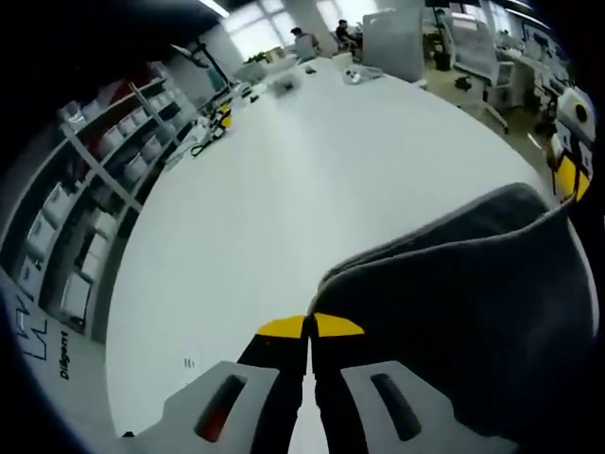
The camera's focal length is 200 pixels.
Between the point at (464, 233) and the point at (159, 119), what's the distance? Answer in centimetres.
355.1 cm

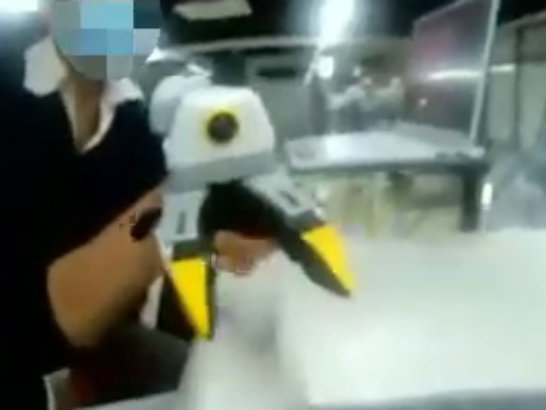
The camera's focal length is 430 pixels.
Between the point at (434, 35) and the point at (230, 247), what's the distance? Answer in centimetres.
59.2 cm

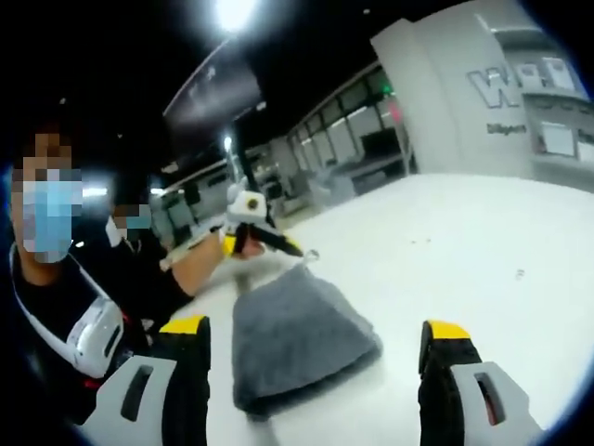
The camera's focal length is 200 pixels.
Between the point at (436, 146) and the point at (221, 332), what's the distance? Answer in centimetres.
268.5 cm

